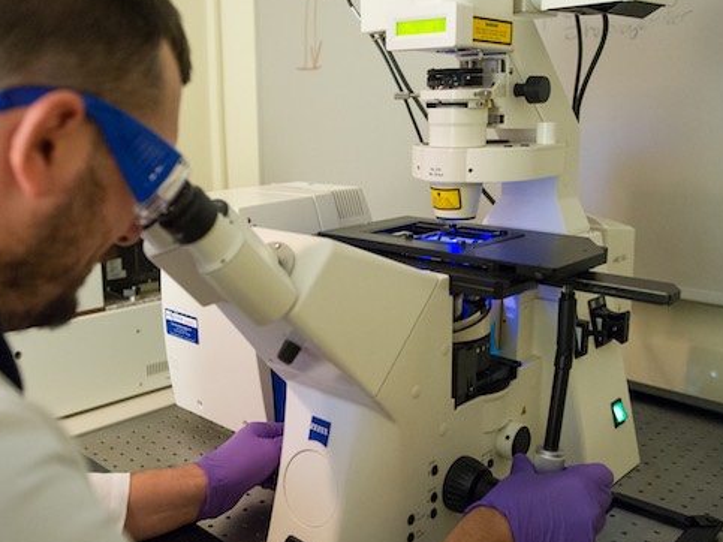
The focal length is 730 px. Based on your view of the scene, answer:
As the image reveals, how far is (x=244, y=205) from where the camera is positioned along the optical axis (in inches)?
48.6

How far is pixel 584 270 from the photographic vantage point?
1.04 meters

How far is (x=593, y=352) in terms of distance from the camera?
47.3 inches

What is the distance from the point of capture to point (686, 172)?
153 cm

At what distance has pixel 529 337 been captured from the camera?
3.89 feet

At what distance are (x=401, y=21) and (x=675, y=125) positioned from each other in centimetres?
72

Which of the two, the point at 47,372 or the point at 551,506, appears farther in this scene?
the point at 47,372

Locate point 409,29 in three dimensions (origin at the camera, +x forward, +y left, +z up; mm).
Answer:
(1095, -70, 363)

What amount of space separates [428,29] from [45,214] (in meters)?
0.67

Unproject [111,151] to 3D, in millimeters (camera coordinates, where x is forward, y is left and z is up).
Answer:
(615, 219, 104)

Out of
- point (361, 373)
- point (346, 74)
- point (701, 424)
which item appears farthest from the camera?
point (346, 74)

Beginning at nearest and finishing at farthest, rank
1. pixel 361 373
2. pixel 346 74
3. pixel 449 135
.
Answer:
1. pixel 361 373
2. pixel 449 135
3. pixel 346 74

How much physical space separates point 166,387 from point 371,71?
104 cm

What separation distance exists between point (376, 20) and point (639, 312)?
877 millimetres

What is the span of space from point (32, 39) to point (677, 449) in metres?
1.24

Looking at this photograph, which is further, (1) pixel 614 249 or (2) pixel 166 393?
(2) pixel 166 393

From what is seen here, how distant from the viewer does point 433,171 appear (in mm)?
1148

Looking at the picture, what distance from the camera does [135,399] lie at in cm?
174

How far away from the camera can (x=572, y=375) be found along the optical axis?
45.5 inches

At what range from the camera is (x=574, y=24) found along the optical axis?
164 cm

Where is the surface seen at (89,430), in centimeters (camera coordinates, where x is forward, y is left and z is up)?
(139, 54, -31)

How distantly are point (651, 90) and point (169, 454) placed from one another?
120cm

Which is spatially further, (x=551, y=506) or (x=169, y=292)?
(x=169, y=292)
